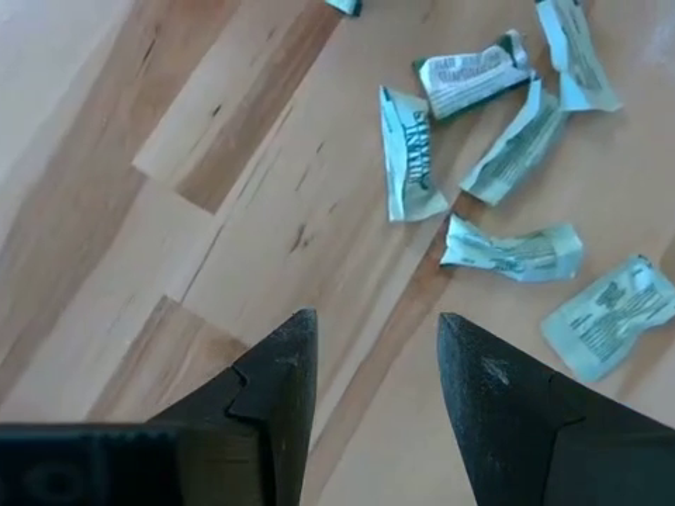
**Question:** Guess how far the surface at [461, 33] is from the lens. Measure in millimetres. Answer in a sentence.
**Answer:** The distance from the camera to the surface at [461, 33] is 214 millimetres.

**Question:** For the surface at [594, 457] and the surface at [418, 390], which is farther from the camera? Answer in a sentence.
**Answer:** Comparing the surface at [418, 390] and the surface at [594, 457], the more distant object is the surface at [418, 390].

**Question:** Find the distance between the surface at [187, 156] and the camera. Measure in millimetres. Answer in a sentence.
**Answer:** The distance between the lens and the surface at [187, 156] is 204 millimetres.

